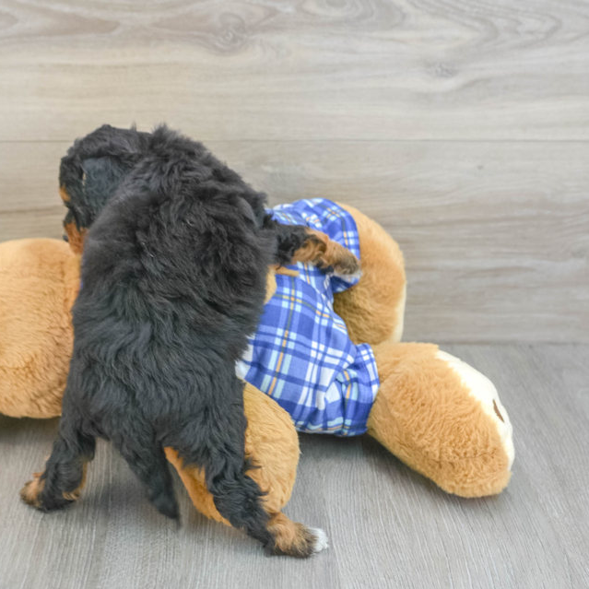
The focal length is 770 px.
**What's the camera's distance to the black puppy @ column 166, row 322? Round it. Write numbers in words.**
forty-nine centimetres

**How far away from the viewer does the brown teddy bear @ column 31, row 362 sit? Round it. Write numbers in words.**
sixty-two centimetres

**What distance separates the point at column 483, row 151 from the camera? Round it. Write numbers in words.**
sixty-nine centimetres

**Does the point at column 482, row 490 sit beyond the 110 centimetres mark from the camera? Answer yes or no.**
no

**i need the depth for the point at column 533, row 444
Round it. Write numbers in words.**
sixty-five centimetres

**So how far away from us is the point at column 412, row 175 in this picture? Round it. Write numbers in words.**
seventy-one centimetres

